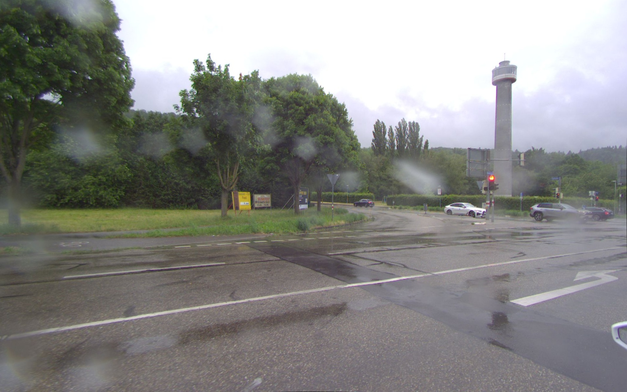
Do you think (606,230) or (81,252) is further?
(606,230)

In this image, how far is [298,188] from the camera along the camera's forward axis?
28.7m

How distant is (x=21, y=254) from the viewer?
8509 mm

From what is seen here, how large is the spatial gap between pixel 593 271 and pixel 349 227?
49.1 feet

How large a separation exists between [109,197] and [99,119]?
26.3 meters

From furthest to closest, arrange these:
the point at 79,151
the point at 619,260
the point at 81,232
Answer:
the point at 79,151 → the point at 81,232 → the point at 619,260

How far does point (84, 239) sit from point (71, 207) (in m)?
28.4

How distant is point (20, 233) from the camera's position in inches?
461

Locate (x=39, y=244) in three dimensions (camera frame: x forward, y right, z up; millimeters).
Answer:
(9481, -8156, -1317)

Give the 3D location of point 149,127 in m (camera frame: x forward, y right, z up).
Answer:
(42.42, -22.02, 8.97)

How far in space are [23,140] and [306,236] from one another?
1244 cm

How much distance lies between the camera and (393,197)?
7251cm

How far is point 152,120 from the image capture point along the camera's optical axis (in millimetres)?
42436

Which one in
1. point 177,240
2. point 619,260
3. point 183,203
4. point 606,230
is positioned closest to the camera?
point 619,260

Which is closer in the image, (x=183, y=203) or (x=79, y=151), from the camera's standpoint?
(x=79, y=151)

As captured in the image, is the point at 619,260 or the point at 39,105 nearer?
the point at 619,260

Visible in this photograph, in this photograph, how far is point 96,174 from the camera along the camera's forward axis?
36.5 m

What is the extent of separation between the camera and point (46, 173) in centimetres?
3399

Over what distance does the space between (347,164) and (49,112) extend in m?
28.0

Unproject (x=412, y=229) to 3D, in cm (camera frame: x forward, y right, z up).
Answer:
(1648, 495, -152)

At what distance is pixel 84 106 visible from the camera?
1319 cm

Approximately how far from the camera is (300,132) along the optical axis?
24.5 metres

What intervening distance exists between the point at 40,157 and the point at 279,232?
3389cm
